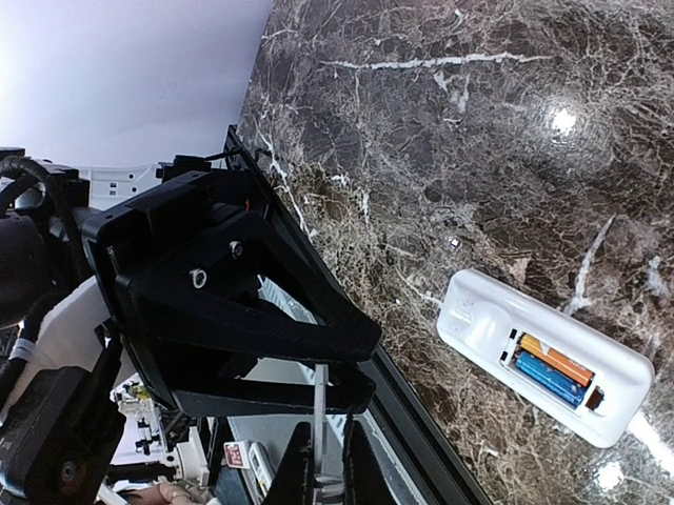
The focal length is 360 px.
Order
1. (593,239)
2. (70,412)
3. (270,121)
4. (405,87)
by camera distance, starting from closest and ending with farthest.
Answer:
(70,412)
(593,239)
(405,87)
(270,121)

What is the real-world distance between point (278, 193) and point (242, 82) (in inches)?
12.11

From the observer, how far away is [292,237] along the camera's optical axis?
1.405ft

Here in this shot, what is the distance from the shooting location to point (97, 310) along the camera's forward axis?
121 mm

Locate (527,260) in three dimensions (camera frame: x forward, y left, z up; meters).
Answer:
(0.181, -0.112, -0.004)

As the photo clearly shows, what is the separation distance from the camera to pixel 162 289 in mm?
107

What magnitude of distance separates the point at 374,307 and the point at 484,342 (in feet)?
0.420

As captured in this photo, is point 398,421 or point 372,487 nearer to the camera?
point 372,487

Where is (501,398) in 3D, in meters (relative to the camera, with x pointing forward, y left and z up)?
(0.189, -0.106, -0.088)

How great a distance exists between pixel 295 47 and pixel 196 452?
97.4 cm

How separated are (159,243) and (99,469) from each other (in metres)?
0.084

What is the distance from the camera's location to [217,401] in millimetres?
125

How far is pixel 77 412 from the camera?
85mm

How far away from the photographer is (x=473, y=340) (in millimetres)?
187

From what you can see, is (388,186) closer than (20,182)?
No

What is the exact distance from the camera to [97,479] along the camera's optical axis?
3.47 inches

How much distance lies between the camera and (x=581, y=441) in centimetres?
14.1

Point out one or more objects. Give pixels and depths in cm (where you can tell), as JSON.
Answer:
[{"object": "blue battery", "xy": [548, 379], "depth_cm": 14.8}, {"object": "orange battery", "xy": [555, 360], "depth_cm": 14.7}, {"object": "cover", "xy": [321, 410]}]
